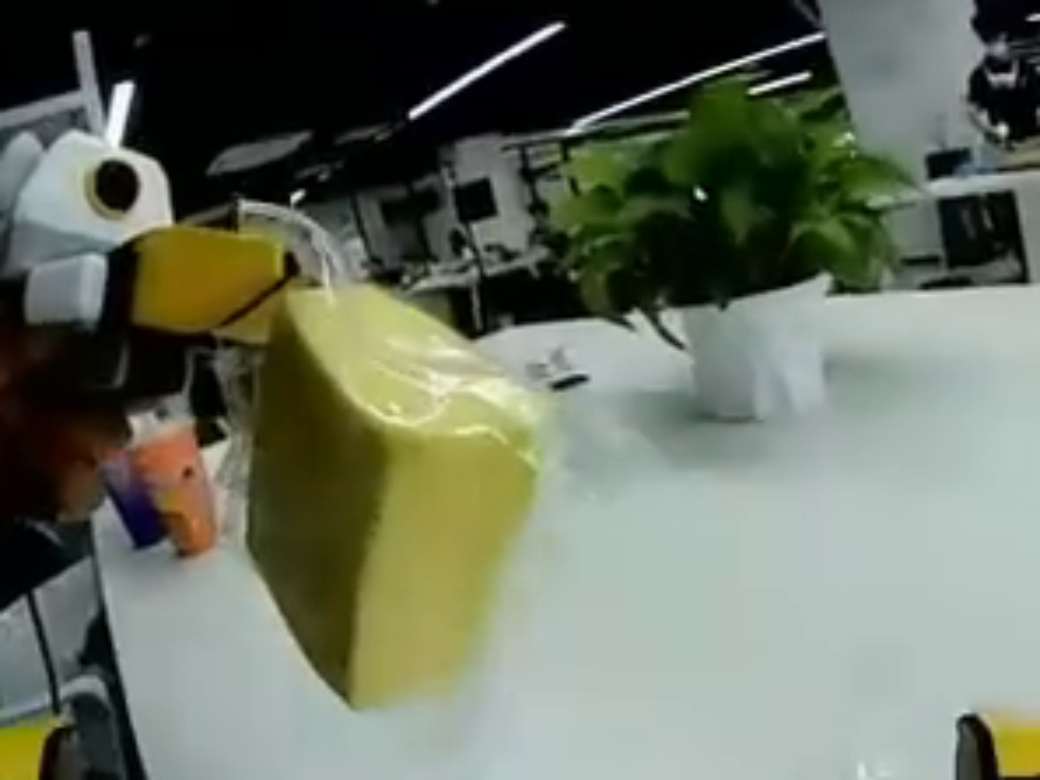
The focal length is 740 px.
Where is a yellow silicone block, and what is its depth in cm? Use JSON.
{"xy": [393, 456], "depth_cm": 14.2}
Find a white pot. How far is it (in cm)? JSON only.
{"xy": [761, 358], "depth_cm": 68.3}
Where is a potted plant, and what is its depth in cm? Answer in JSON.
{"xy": [649, 236], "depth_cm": 67.9}
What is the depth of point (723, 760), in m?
0.298
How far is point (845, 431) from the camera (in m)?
0.618
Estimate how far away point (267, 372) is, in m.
0.179
